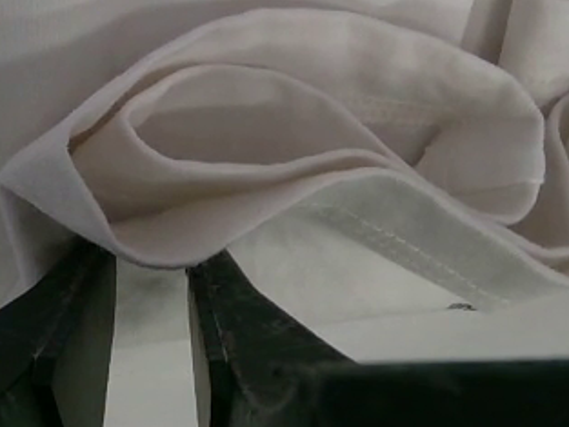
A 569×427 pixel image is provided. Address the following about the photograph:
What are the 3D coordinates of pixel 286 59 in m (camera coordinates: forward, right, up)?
(0.130, 0.000, 0.028)

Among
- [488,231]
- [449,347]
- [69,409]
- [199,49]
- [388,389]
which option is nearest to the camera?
[388,389]

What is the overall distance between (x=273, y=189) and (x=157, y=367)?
82 mm

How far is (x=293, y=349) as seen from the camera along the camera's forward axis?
0.09 meters

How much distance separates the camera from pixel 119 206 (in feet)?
0.40

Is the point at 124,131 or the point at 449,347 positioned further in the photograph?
the point at 449,347

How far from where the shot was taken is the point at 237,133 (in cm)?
13.1

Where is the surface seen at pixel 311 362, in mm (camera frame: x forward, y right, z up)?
(82, 3, -17)

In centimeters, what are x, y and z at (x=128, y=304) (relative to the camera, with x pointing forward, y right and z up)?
(16.3, -3.6, -2.1)

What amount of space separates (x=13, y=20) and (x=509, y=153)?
0.10 m

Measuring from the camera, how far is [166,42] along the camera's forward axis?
12.0cm

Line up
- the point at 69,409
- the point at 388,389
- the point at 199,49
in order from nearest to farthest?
1. the point at 388,389
2. the point at 69,409
3. the point at 199,49

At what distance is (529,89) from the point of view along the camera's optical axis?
15.7 cm

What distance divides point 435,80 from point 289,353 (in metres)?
0.08

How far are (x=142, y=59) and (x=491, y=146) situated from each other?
0.08 metres

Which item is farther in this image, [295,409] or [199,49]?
[199,49]

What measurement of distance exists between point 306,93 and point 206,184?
2.6 cm

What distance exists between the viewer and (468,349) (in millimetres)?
243

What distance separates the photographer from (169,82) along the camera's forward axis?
0.386 feet

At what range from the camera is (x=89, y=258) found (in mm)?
123

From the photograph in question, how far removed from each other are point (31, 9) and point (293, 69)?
0.05 metres

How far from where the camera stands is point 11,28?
0.348 feet

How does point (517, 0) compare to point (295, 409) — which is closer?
point (295, 409)
